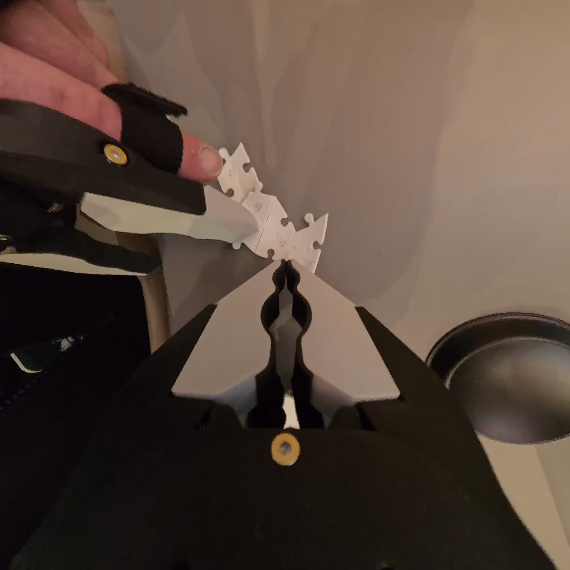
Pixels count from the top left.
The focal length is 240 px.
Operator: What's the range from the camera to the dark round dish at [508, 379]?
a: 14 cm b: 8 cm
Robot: a: 14 cm
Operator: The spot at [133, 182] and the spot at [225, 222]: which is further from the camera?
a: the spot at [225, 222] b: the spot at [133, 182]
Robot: a: the spot at [225, 222]
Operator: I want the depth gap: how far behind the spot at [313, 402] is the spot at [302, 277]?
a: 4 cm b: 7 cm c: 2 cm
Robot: a: 4 cm
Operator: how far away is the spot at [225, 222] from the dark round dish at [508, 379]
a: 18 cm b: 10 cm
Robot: a: 18 cm
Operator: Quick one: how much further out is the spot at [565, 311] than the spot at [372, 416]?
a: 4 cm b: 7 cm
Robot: b: 7 cm
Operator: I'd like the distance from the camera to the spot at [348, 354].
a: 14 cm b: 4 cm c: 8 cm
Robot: c: 8 cm
